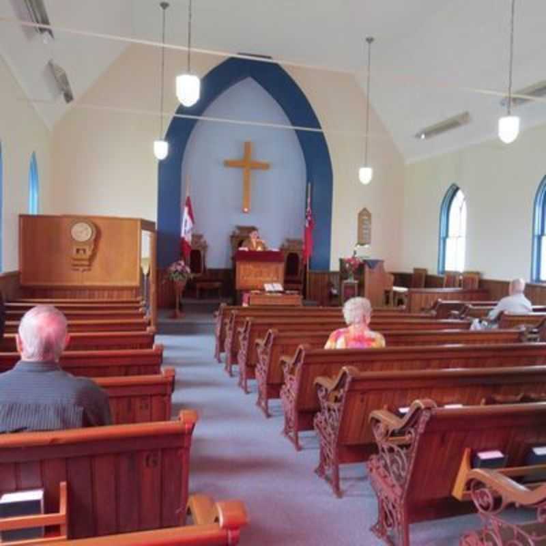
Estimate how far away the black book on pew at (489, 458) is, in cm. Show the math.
Opposite edges: (472, 459), (506, 459)
Physical size: about 14.4 cm
Size in pixels = 506 - 472 = 34 px
Focal length: about 480 px
Distance from the camera = focal length * physical size / size in pixels = 480 * 14.4 / 34 = 203.3 cm
